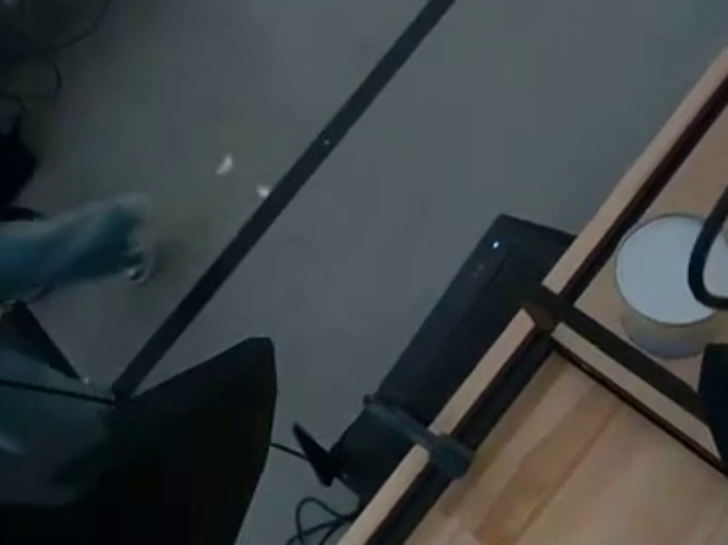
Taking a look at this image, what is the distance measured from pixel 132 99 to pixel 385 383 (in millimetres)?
1657

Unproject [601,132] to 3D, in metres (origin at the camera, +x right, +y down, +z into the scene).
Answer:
(0.567, -0.336, 1.458)

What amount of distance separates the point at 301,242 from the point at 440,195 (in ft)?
1.293

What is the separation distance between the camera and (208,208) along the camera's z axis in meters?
1.887

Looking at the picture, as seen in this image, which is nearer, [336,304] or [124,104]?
[336,304]

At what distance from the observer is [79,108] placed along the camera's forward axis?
2.277 metres

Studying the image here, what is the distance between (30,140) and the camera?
232.8 cm

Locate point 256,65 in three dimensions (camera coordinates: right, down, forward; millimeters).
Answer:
(-326, -639, 2010)

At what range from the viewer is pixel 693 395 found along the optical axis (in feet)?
0.913

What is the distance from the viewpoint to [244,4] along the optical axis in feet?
6.981

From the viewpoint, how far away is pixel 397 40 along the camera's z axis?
5.948ft

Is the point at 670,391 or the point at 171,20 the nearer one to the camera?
the point at 670,391

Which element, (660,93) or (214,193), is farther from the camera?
(214,193)

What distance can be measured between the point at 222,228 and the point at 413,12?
823 millimetres

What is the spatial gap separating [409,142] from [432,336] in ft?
2.871

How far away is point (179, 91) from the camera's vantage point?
211.1 cm

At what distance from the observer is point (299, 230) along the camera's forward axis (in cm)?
173.4

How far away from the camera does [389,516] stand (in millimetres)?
494

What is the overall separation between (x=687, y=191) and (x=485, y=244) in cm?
49.9

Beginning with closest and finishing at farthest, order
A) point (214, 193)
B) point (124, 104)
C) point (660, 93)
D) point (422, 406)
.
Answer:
point (422, 406) → point (660, 93) → point (214, 193) → point (124, 104)

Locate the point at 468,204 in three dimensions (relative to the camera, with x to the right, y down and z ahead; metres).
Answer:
(0.258, -0.167, 1.547)

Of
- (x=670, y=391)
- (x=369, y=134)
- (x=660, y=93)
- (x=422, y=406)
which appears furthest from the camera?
(x=369, y=134)

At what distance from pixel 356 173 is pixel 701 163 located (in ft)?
4.309
